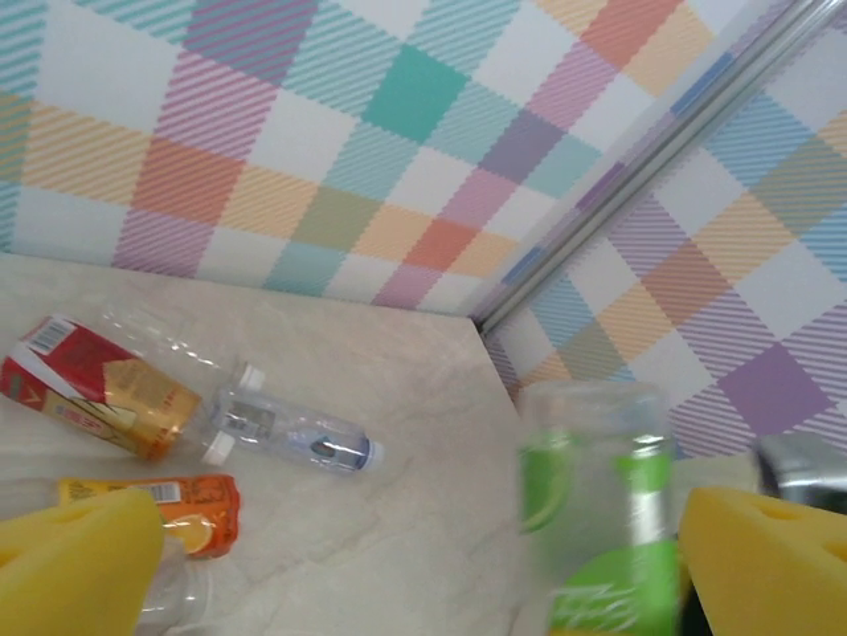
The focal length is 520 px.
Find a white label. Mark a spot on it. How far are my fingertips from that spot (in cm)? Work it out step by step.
Where the fingertips would meet: at (420, 516), depth ≈ 9.3 cm
White label: at (57, 330), depth ≈ 40.8 cm
Ahead = object depth - fingertip depth = 40.8 - 9.3 = 31.5 cm
Right of the fingertips ≈ -28.5 cm
Down from the fingertips ≈ -2.7 cm
Straight-line distance = √(ahead² + right² + down²) = √(31.5² + (-28.5)² + (-2.7)²) = 42.6 cm
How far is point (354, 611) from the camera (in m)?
0.47
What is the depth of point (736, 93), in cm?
65.6
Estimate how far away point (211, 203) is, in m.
0.55
